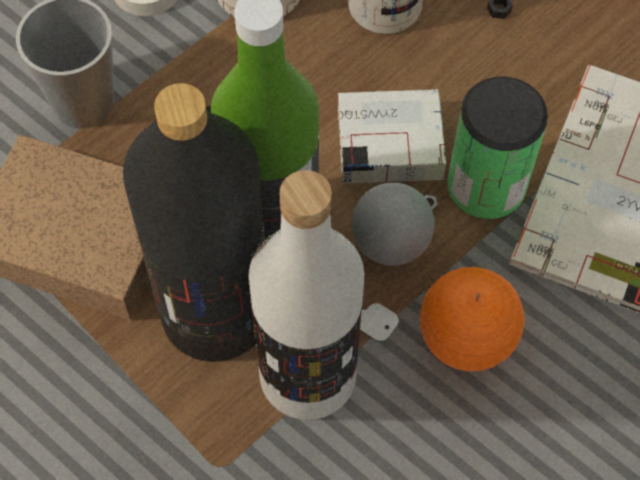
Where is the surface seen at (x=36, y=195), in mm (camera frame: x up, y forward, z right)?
(36, 1053, -227)

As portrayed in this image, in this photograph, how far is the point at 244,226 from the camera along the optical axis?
858mm

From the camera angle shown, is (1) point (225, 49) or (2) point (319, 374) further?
(1) point (225, 49)

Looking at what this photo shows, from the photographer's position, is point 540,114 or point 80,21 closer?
point 540,114

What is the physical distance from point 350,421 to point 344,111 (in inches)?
10.39

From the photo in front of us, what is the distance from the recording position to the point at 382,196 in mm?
1029

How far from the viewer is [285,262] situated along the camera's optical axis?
0.818 meters

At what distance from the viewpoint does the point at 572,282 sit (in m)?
1.061

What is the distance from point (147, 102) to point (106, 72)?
0.249ft

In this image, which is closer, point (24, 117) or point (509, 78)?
point (509, 78)

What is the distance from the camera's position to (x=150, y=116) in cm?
113.5

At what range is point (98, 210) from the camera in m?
1.048

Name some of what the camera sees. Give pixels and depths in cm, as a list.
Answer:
- key (378, 322): 104.8 cm
- bottle (197, 223): 82.4 cm

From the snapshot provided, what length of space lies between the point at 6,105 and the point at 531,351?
1.625 feet

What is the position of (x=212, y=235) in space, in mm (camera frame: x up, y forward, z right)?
(3, 839, -69)

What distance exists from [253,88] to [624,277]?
36.8 cm

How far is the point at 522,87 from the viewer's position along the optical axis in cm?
100.5

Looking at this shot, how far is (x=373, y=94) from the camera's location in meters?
1.112
